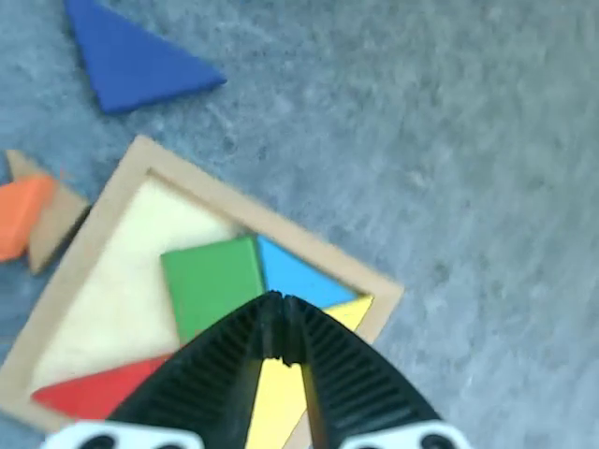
> Where along the depth axis is the tray at (143,162), counting from the camera (mm)? A rough figure will do.
157 mm
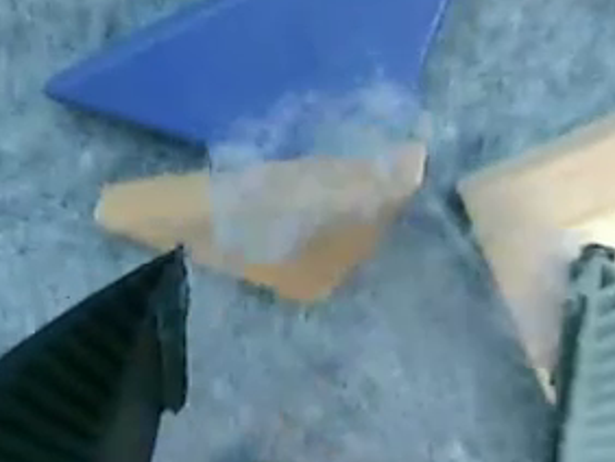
> Where along the depth axis is the point at (158,88), counting from the camera (mm)? A rough figure will do.
127 mm
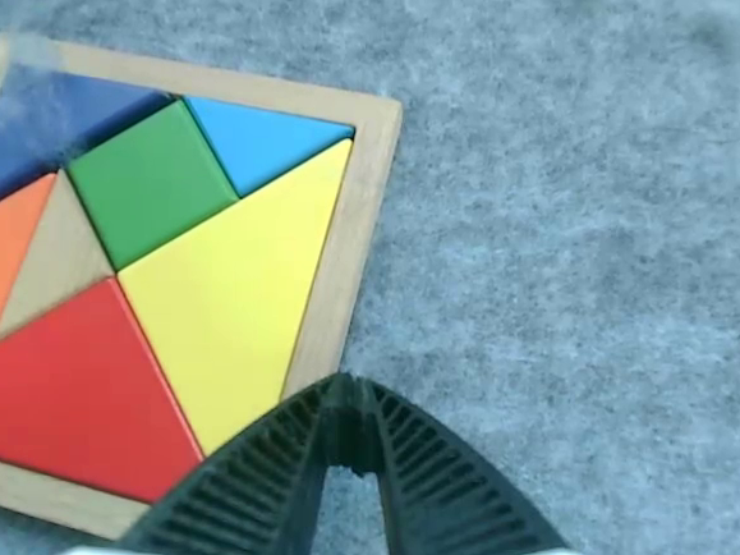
> Where along the depth axis is the tray at (348,230), counting from the camera (mm)? A rough figure will do.
143 mm
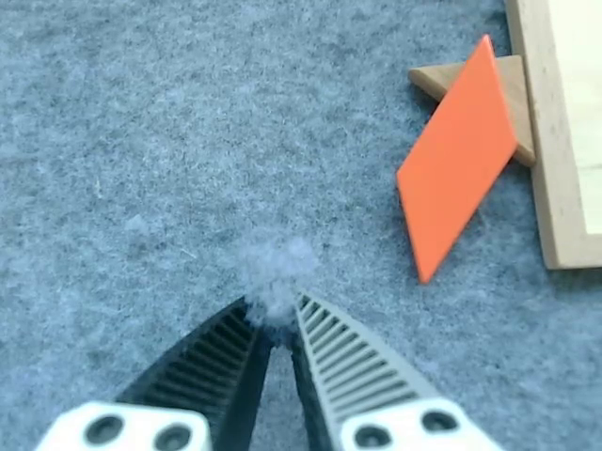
> Where along the depth axis is the plain wood-coloured triangle at (442,80), counting from the camera (mm)? A rough figure will do.
127 mm
